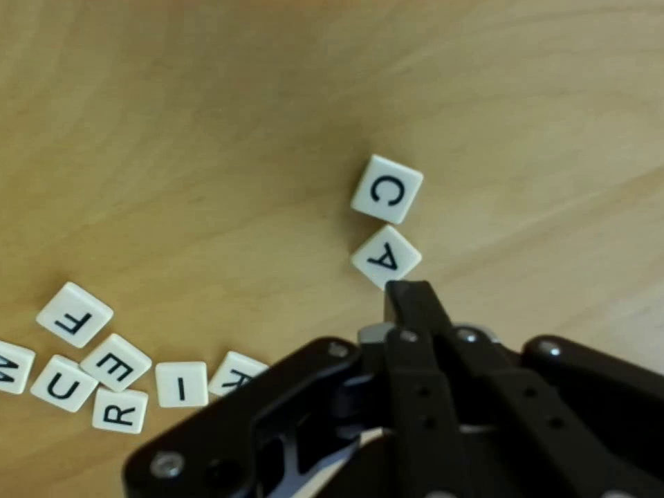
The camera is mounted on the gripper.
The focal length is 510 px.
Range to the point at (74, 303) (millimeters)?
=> 170
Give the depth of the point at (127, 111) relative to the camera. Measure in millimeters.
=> 150
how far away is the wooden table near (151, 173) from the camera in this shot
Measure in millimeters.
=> 159
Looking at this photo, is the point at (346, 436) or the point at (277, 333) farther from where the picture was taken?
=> point at (277, 333)
